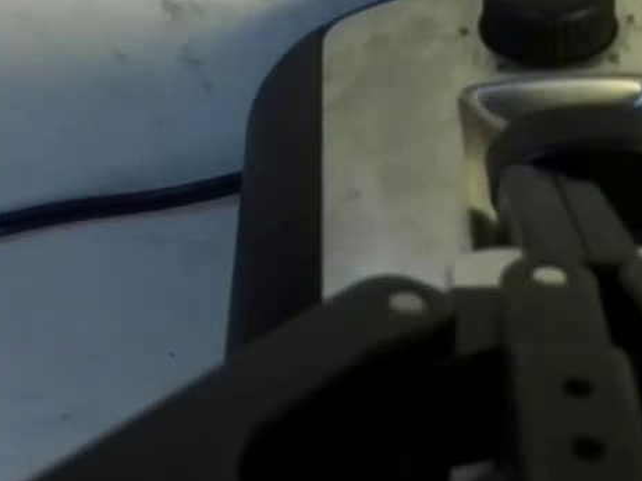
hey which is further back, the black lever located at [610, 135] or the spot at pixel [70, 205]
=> spot at pixel [70, 205]
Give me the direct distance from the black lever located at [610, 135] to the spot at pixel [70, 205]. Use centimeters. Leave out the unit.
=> 18.2
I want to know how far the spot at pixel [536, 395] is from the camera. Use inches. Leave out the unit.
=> 3.8
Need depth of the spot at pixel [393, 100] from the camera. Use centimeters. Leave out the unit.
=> 20.7
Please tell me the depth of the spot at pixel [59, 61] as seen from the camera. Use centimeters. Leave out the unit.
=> 27.5
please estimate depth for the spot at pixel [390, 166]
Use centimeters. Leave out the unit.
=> 19.5
